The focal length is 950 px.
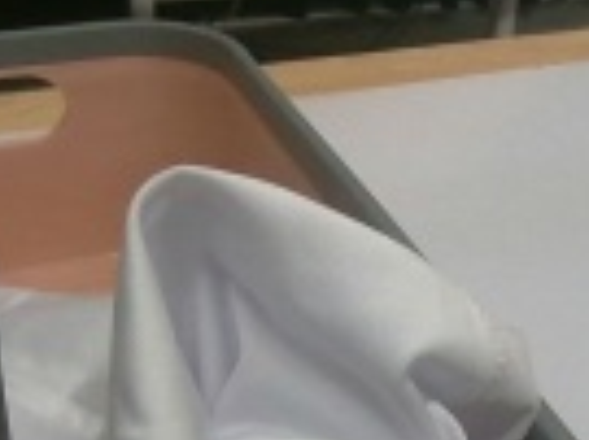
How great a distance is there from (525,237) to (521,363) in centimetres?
23.9

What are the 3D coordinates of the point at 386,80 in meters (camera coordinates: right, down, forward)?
(0.056, -0.083, 0.571)

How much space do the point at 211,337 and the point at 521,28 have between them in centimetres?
236.6

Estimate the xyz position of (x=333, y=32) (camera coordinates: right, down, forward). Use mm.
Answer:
(97, -443, 2267)

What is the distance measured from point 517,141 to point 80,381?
11.08 inches

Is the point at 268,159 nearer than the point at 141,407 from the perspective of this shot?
No

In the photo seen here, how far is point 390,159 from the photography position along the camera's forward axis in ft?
1.436

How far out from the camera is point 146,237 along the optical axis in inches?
4.92

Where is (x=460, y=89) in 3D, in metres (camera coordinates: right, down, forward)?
(0.090, -0.070, 0.508)

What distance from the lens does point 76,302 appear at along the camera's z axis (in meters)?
0.266

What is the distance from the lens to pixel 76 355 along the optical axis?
0.245 meters

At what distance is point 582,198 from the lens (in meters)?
0.407

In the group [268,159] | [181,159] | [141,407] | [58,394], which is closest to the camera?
[141,407]

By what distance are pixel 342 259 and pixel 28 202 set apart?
23.4 cm

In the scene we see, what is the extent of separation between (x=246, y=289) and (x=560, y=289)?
0.237 metres

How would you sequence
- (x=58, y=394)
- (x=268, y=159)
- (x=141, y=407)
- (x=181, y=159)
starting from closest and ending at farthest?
(x=141, y=407) → (x=58, y=394) → (x=268, y=159) → (x=181, y=159)

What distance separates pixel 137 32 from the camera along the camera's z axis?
0.327 m

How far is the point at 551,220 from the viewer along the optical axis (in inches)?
15.35

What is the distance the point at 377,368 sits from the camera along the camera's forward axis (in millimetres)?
129

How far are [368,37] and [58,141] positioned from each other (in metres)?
1.965

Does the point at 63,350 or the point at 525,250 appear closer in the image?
the point at 63,350

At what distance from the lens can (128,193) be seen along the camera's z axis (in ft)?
1.149

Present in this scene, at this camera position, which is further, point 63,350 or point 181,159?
point 181,159
